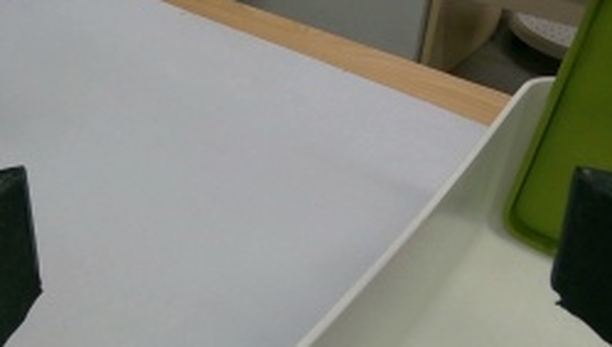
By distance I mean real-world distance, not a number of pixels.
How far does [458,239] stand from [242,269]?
113mm

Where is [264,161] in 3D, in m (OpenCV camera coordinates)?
(-0.030, -0.009, 0.372)

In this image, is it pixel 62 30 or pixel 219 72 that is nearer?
pixel 219 72

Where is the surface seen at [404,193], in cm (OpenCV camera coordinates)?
(6.2, 1.2, 35.5)

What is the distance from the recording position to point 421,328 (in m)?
0.272

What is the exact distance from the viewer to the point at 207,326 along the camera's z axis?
264mm

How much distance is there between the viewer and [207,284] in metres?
0.285

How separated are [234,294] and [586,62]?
0.207 meters

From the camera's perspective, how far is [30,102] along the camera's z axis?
1.359 feet

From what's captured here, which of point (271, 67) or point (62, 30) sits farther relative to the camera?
point (62, 30)

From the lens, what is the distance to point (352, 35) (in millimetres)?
1669

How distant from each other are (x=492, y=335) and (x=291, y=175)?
0.504ft

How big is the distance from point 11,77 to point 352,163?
309 millimetres

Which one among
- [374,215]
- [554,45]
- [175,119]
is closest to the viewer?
[374,215]

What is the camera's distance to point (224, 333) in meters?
0.262

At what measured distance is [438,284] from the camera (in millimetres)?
281

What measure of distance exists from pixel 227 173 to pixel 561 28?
1.820 meters

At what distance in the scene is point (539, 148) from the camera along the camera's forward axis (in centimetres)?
29.9

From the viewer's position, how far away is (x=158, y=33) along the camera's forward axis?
1.744 ft

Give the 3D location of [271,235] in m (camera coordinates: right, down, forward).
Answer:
(-0.021, 0.036, 0.317)

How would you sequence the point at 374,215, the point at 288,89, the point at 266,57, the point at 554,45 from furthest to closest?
the point at 554,45 > the point at 266,57 > the point at 288,89 > the point at 374,215

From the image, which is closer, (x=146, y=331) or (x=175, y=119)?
(x=146, y=331)

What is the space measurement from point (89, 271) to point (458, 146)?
266 millimetres
